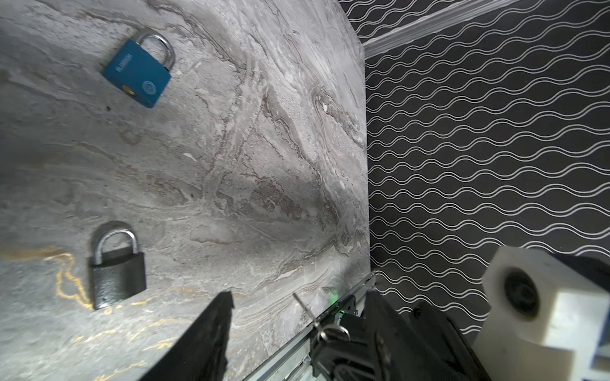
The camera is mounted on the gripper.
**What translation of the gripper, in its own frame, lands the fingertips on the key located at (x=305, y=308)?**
Shift 0.012 m to the right, 0.248 m down and 0.162 m forward.

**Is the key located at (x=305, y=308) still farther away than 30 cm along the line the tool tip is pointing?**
no

